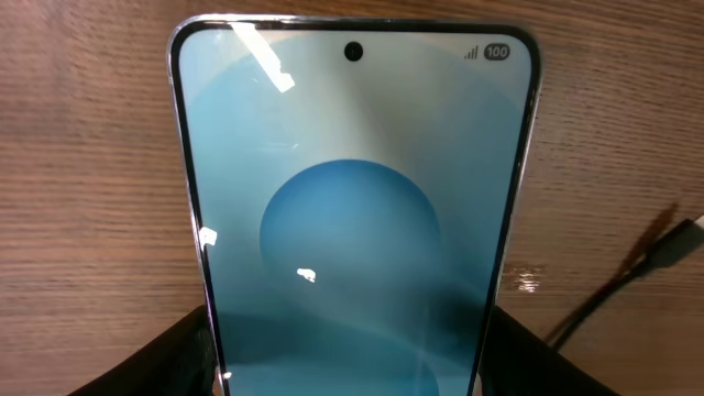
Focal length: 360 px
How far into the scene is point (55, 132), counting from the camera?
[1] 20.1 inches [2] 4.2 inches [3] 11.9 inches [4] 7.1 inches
[2]
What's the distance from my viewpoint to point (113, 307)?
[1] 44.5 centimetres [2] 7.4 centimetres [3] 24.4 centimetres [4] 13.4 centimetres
[4]
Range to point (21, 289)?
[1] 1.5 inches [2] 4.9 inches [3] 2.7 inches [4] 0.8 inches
[2]
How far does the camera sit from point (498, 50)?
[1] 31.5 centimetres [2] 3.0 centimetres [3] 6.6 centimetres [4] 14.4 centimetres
[3]
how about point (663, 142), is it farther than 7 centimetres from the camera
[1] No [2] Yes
[2]
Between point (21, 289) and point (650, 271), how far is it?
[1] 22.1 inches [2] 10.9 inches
[2]
